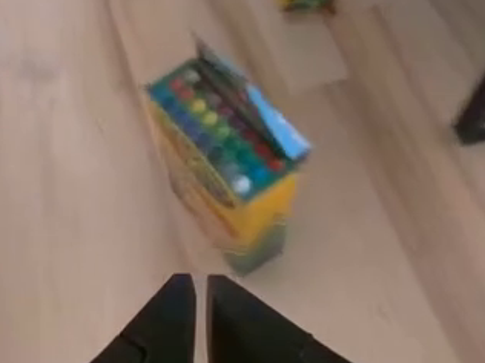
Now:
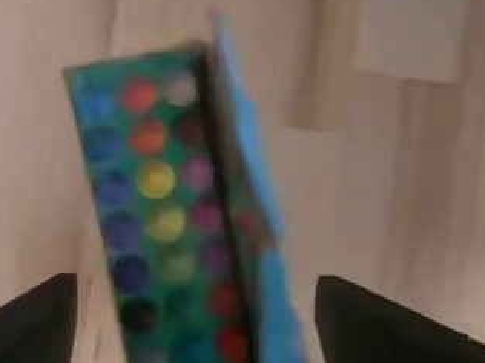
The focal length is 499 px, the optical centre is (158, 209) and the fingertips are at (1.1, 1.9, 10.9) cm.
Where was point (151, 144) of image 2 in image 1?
[188, 94]
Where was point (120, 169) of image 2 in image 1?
[181, 107]
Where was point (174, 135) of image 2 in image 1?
[196, 89]
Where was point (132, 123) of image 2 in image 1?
[178, 88]
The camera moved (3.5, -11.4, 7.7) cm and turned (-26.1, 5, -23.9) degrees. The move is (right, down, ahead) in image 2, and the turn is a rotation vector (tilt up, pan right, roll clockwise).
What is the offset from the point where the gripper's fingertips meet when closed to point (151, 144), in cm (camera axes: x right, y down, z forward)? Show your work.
Same point in image 1: (188, 94)
Lens distortion: small
With the camera's turn undone = (188, 94) rotated by (26.1, -5, 23.9) degrees = (256, -166)
Disparity in y = -166 − 144 = -310 px
Pixels from centre = -166 − 209 = -375 px
Depth = (focal length × move down − pixels from centre × move ahead) / disparity = (499 × (-11.4) − (-375) × 7.7) / (-310) = (-5688.6 − (-2887.5)) / (-310) = -2801.1 / (-310) = 9.0 cm
Right of the camera = (x − centre x) × depth / focal length = (151 − 158) × 9.0 / 499 = -0.1 cm
Down from the camera = (y − centre y) × depth / focal length = (144 − 209) × 9.0 / 499 = -1.2 cm
From the fingertips = (right, down, depth) − fingertips = (-0.1, -1.2, 9.0) − (1.1, 1.9, 10.9) = (-1.2, -3.1, -1.9) cm
Between the fingers? no
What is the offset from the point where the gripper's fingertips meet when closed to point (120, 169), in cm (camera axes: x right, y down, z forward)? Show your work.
Same point in image 1: (181, 107)
Lens distortion: small
With the camera's turn undone = (181, 107) rotated by (26.1, -5, 23.9) degrees = (241, -152)
Disparity in y = -152 − 169 = -321 px
Pixels from centre = -152 − 209 = -361 px
Depth = (focal length × move down − pixels from centre × move ahead) / disparity = (499 × (-11.4) − (-361) × 7.7) / (-321) = (-5688.6 − (-2779.7)) / (-321) = -2908.9 / (-321) = 9.1 cm
Right of the camera = (x − centre x) × depth / focal length = (120 − 158) × 9.1 / 499 = -0.7 cm
Down from the camera = (y − centre y) × depth / focal length = (169 − 209) × 9.1 / 499 = -0.7 cm
From the fingertips = (right, down, depth) − fingertips = (-0.7, -0.7, 9.1) − (1.1, 1.9, 10.9) = (-1.8, -2.6, -1.8) cm
Between the fingers? no
